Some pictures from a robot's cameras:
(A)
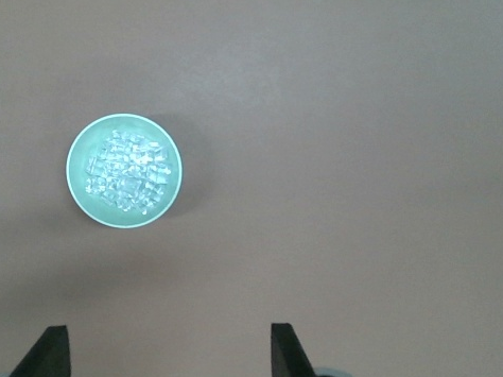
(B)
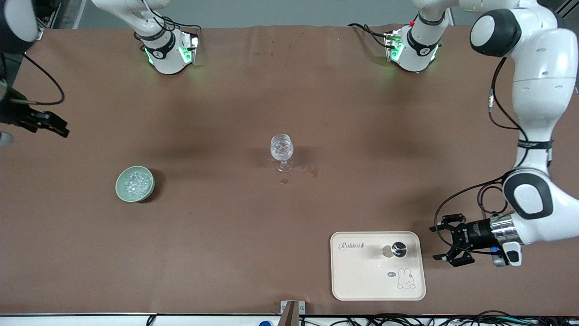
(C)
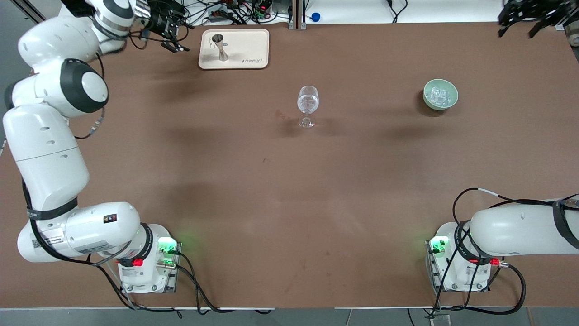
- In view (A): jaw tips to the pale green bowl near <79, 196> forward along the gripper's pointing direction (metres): 0.330
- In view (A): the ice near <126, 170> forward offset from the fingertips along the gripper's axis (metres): 0.351
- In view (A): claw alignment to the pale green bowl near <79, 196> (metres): left by 0.126; up by 0.011
